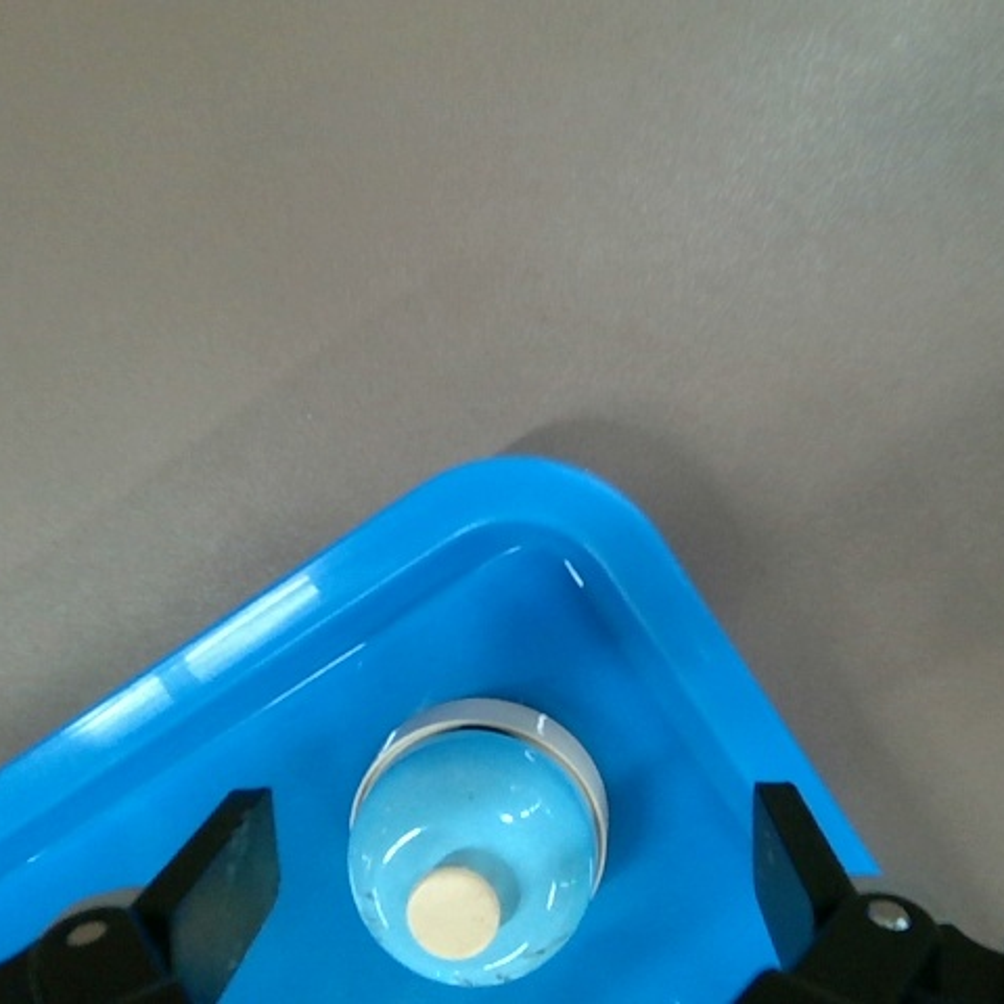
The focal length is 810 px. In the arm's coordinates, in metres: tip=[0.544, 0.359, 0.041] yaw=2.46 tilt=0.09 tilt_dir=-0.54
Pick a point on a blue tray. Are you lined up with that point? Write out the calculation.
Blue tray: pixel (513, 580)
Going straight down, the gripper lands at: (526, 757)
Offset right in the image ~ -0.006 m
Offset up in the image ~ 0.036 m
Image right, in the arm's axes = (cos(yaw), sin(yaw)) = (cos(2.46), sin(2.46)) = (-0.777, 0.630)
Image up, in the arm's axes = (-sin(yaw), cos(yaw)) = (-0.630, -0.777)
Move = offset right * image right + offset up * image up = -0.006 * (-0.777, 0.630) + 0.036 * (-0.630, -0.777) = (-0.018, -0.032) m
Target = tip + move = (0.544, 0.359) + (-0.018, -0.032) = (0.526, 0.327) m
Length of the move = sqrt((-0.018)**2 + (-0.032)**2) = 0.037 m
Lined up (within 0.02 m)? 0.037 >= 0.02, so no
